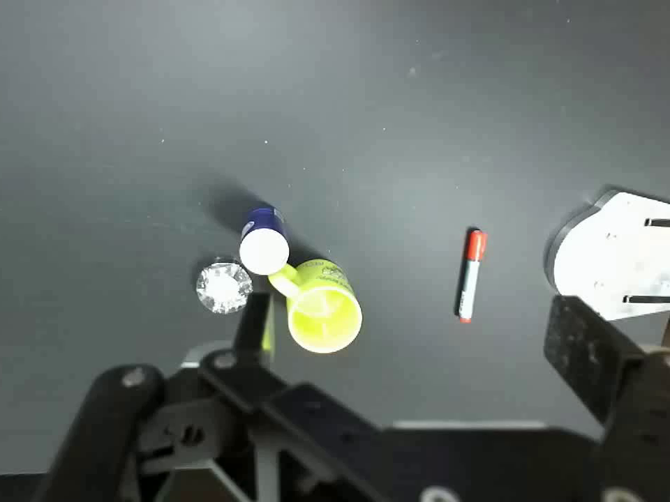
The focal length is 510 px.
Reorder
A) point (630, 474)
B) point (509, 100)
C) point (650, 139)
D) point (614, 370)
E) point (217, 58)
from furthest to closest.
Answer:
1. point (650, 139)
2. point (509, 100)
3. point (217, 58)
4. point (614, 370)
5. point (630, 474)

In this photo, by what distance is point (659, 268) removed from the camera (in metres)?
0.732

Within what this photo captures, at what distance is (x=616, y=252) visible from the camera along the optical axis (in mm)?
713

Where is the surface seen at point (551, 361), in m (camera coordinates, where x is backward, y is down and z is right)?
(-0.158, 0.034, 0.066)

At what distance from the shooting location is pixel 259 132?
2.001 feet

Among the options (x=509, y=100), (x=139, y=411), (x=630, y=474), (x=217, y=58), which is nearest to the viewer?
(x=630, y=474)

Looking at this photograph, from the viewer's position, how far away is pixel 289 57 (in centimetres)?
58.7

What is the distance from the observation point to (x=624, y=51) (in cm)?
64.2

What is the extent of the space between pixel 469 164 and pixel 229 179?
0.303 metres

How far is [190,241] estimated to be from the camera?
64.2 cm

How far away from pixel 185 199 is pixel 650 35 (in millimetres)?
602

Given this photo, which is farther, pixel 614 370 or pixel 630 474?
pixel 614 370

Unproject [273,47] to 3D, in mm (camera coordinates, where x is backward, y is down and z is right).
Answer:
(-580, -232, -71)

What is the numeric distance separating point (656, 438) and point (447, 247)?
616 millimetres

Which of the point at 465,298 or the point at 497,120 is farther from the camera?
the point at 465,298

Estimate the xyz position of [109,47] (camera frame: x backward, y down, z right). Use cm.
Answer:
(-55.7, -22.4, -24.9)

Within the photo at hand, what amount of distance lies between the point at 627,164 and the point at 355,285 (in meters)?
0.393

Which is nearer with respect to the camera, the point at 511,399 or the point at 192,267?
the point at 192,267

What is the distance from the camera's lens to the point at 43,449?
0.717 m

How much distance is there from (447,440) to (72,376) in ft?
2.338

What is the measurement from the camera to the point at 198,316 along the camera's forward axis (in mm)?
679

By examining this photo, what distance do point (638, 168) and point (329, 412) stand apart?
741mm

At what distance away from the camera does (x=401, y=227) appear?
0.676 meters
